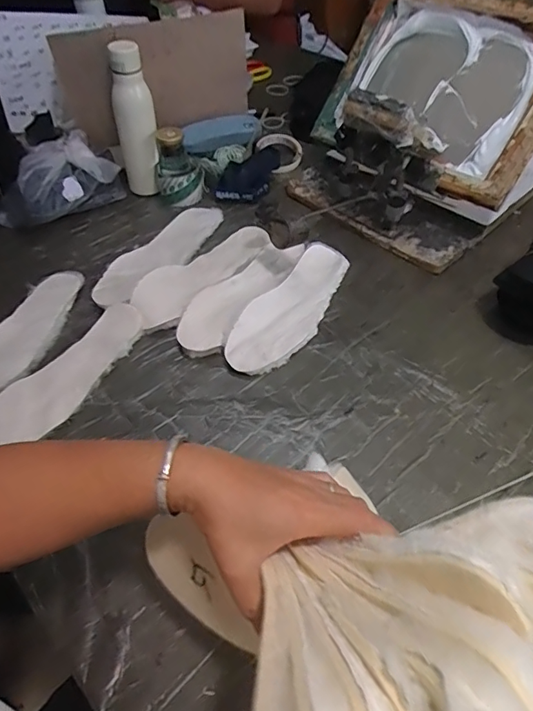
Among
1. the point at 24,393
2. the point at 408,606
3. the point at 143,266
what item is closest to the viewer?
the point at 408,606

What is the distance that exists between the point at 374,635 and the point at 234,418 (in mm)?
350

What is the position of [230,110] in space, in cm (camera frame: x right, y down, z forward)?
(-6.7, -45.3, 89.8)

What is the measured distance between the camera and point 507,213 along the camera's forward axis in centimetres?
81.9

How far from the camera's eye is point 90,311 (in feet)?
2.309

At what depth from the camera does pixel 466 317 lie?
67.5cm

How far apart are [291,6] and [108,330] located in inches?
54.34

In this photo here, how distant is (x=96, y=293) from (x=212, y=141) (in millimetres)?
370

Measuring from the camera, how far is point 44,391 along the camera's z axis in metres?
0.605

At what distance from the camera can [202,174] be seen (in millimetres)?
859

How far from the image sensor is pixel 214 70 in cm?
83.1

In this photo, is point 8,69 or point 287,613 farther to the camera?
point 8,69

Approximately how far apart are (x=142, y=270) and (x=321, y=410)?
35.2 centimetres

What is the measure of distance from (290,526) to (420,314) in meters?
0.448

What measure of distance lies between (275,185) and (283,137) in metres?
0.119

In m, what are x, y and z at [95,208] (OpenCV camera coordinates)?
(-0.309, -0.266, 0.878)

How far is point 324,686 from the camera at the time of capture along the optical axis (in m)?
0.235

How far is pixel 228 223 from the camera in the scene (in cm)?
84.5

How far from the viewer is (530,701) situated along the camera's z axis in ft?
0.674

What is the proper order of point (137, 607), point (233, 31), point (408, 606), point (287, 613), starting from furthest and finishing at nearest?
point (233, 31), point (137, 607), point (287, 613), point (408, 606)

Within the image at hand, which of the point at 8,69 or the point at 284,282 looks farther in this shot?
the point at 8,69

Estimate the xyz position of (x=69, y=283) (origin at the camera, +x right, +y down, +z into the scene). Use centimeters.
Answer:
(-29.8, -10.9, 73.4)

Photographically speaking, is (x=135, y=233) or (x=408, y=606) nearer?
(x=408, y=606)
